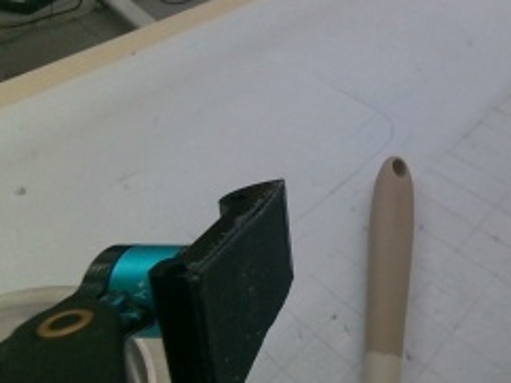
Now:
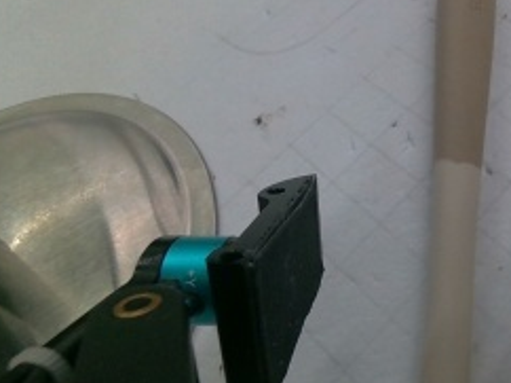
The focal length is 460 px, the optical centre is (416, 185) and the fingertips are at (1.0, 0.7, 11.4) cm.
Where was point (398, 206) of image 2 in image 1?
out of view
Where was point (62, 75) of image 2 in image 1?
[41, 268]
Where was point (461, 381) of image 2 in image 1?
out of view
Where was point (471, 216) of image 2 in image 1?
out of view
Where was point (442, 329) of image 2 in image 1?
out of view
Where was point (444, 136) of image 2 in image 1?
[373, 329]
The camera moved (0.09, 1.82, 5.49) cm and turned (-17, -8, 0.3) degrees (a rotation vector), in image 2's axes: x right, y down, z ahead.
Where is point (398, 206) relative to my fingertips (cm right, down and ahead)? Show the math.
Same point in image 1: out of view, so can't triangulate
Depth ≈ 15.5 cm
Right of the camera = (x - centre x) · depth / focal length = (398 - 416) · 15.5 / 460 = -0.6 cm
Down from the camera = (y - centre y) · depth / focal length = (206 - 185) · 15.5 / 460 = 0.7 cm
Offset = (right, down, depth) - fingertips = (-0.6, 0.7, 15.5) - (1.0, 0.7, 11.4) = (-1.6, 0.0, 4.1) cm
Between the fingers? no
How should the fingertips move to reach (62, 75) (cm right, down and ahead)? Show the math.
Same point in image 1: (41, 268)
Lens distortion: small
Corrected for the turn = (41, 268) rotated by (17, 8, -0.3) degrees = (140, 130)
Parallax in x = 140 - 62 = 78 px
Pixels from centre = 140 - 416 = -276 px
Depth = (focal length · move right - pixels from centre · move ahead) / parallax = (460 · 0.09 - (-276) · 5.49) / 78 = (41.4 - (-1515.24)) / 78 = 1556.64 / 78 = 20.0 cm
Right of the camera ≈ -15.6 cm
Down from the camera ≈ -4.9 cm
Offset = (right, down, depth) - fingertips = (-15.6, -4.9, 20.0) - (1.0, 0.7, 11.4) = (-16.6, -5.6, 8.6) cm
Between the fingers? no
